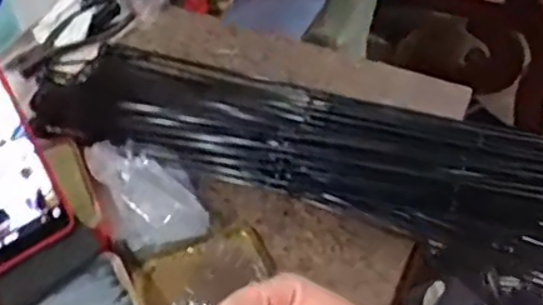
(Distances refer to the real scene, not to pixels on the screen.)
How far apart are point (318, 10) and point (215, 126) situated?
0.344 meters

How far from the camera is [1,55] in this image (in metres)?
0.699

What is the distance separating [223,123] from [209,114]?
0.81 inches

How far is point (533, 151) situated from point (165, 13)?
1.387 feet

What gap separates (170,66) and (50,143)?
15.0 cm

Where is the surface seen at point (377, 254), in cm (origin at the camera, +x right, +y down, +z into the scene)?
(8.6, 8.3, 57.6)

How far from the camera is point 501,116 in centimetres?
175.2

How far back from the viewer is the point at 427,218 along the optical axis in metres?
0.575

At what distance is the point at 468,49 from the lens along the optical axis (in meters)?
1.581

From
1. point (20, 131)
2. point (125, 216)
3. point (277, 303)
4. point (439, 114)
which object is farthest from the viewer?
point (439, 114)

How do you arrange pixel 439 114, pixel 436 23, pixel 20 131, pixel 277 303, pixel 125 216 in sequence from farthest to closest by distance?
pixel 436 23, pixel 439 114, pixel 125 216, pixel 20 131, pixel 277 303

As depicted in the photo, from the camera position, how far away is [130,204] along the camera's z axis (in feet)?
1.801

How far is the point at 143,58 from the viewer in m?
0.712

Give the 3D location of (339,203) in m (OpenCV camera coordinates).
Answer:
(0.058, 0.043, 0.596)

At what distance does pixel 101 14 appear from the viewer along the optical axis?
2.583 feet

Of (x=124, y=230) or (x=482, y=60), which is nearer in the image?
(x=124, y=230)

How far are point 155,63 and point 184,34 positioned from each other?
0.077m

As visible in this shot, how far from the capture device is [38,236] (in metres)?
0.505

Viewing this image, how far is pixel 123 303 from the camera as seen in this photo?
51.5 centimetres

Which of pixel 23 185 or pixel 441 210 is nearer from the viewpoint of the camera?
pixel 23 185

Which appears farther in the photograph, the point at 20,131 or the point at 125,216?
the point at 125,216

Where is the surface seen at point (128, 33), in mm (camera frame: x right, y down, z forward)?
(-156, -130, 769)

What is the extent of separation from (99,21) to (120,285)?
0.361m
